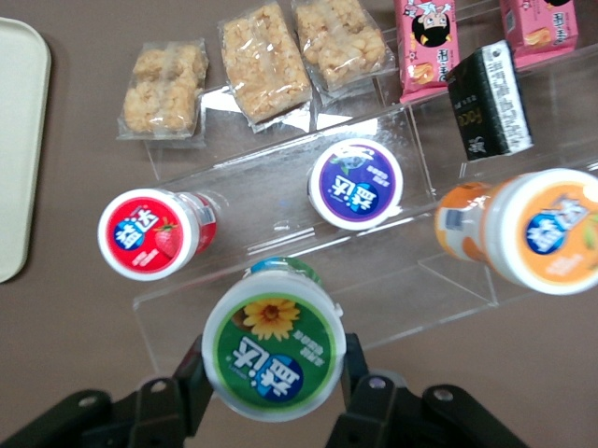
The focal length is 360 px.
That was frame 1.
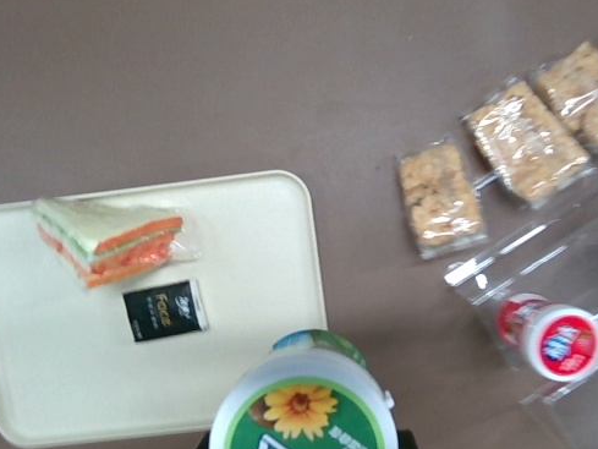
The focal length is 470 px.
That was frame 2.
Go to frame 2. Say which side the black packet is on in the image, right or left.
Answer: Left.
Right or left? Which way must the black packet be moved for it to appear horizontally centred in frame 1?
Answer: Left.
